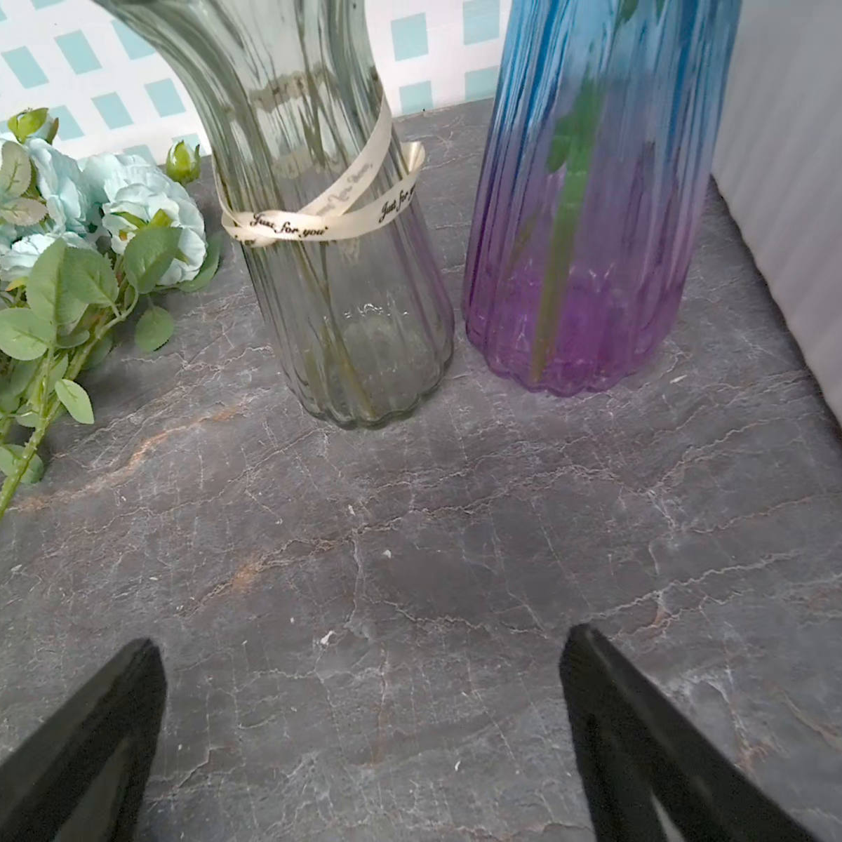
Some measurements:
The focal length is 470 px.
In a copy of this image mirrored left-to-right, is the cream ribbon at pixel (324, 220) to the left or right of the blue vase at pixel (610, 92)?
Right
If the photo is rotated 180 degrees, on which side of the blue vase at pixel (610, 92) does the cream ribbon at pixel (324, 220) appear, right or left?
Right
